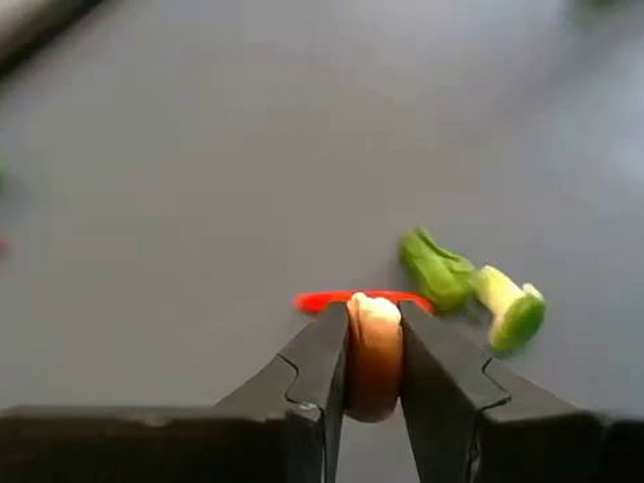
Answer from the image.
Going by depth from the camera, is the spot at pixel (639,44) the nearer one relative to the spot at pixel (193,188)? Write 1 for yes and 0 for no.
0

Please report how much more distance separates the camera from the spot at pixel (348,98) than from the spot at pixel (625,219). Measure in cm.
4.6

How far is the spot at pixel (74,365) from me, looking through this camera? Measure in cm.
17.6

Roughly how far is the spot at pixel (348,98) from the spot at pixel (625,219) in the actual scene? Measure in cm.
16.0

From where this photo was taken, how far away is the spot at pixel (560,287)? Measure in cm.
19.0

